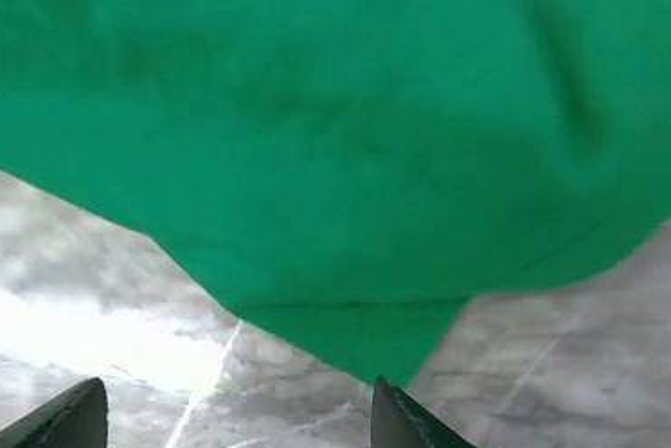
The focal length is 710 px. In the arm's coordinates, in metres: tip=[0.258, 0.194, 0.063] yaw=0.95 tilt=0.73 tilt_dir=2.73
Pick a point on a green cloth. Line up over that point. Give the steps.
Green cloth: pixel (373, 123)
Spot straight below the gripper: (279, 346)
Error right in the picture ≈ 0.025 m
Error up in the picture ≈ 0.061 m
Picture right, in the arm's axes = (cos(yaw), sin(yaw)) = (cos(0.95), sin(0.95)) = (0.582, 0.813)
Picture up, in the arm's axes = (-sin(yaw), cos(yaw)) = (-0.813, 0.582)
Move = error right × picture right + error up × picture up = 0.025 × (0.582, 0.813) + 0.061 × (-0.813, 0.582) = (-0.035, 0.056) m
New position = tip + move = (0.258, 0.194) + (-0.035, 0.056) = (0.223, 0.250) m
Length of the move = √((-0.035)² + 0.056²) = 0.066 m
Lined up to begin with (within 0.02 m)? 0.066 ≥ 0.02, so no
